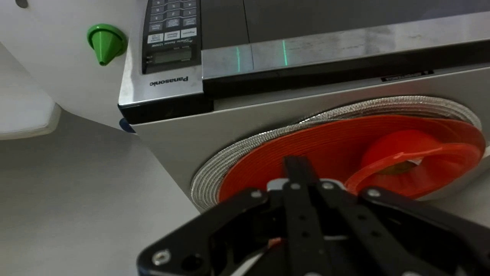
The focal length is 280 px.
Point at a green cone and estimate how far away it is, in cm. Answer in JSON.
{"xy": [106, 38], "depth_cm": 52.6}
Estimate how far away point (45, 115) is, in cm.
66.4
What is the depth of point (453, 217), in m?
0.10
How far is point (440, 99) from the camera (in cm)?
31.8
